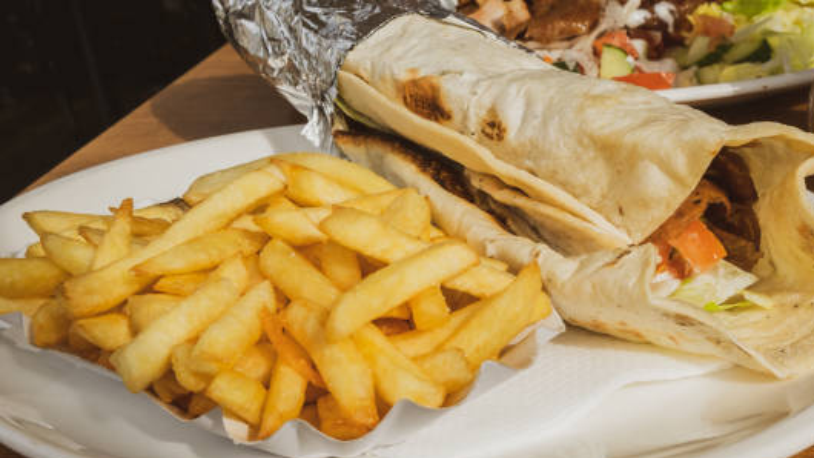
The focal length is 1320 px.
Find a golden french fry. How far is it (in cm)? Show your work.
Position in the image: (174, 235)
Edge pixels: (69, 309), (277, 171)
Apparent span = √((277 − 69)² + (309 − 171)²) = 250 px
Real span ≈ 8.3 cm
Depth = focal length × real span ÷ apparent span = 1320 × 8.3 ÷ 250 = 43.8 cm
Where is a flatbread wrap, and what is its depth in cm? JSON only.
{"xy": [616, 195], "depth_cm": 46.9}
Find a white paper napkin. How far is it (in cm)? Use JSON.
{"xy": [587, 375], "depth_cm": 43.3}
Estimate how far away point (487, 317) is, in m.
0.409
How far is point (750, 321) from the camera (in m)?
0.459
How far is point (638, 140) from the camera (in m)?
0.457
